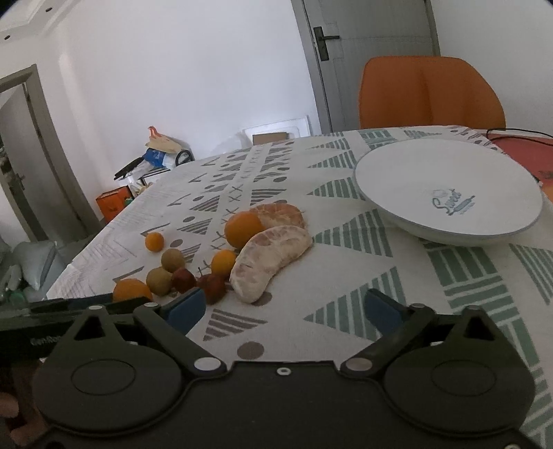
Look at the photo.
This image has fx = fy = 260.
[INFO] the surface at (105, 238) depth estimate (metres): 0.366
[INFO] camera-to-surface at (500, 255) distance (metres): 0.164
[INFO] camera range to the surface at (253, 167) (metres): 0.438
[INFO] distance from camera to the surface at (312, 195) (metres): 0.305
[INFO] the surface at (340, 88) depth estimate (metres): 1.456
